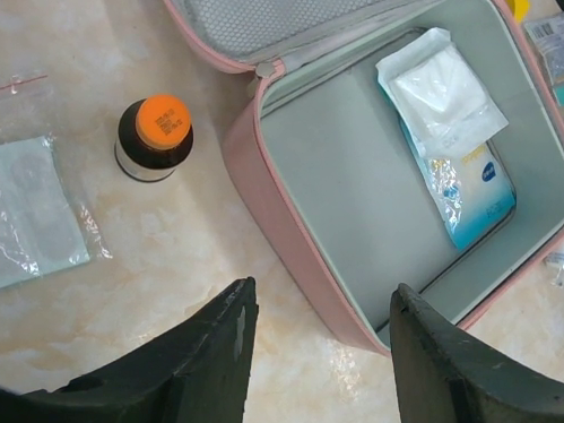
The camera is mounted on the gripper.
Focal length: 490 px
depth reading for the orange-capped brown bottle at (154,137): 0.28 metres.
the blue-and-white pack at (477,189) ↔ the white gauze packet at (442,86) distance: 0.10 metres.
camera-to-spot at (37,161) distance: 0.34 metres.
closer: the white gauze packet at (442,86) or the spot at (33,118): The spot at (33,118).
